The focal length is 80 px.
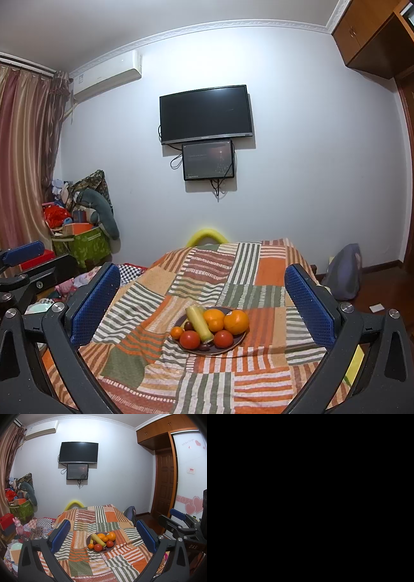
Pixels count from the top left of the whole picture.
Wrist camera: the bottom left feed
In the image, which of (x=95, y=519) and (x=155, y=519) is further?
(x=155, y=519)

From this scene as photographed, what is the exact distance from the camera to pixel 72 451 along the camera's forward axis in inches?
47.07

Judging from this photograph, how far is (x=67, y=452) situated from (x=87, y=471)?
539 mm

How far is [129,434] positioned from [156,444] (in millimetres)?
743

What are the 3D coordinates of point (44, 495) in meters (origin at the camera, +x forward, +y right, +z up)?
(1.257, -1.169, 0.047)

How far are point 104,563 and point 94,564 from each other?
48 mm

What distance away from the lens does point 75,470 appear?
1289 millimetres

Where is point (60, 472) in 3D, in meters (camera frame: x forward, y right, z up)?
(1.278, -0.813, 0.465)

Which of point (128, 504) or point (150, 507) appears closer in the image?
point (128, 504)

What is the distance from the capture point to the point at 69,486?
1.397m

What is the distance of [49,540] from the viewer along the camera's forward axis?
0.199 feet

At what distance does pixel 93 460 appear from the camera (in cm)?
135.7

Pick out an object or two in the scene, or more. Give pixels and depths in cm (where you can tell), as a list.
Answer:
- plate (113, 547): 40.8 cm
- patchwork cloth (82, 566)
- pale yellow-green long fruit (97, 540): 43.4 cm

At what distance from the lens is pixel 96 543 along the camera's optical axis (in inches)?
16.69

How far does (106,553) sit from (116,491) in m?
1.442

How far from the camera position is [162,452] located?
150.5 cm

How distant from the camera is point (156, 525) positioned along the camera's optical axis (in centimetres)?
167.4

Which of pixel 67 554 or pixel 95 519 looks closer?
pixel 67 554
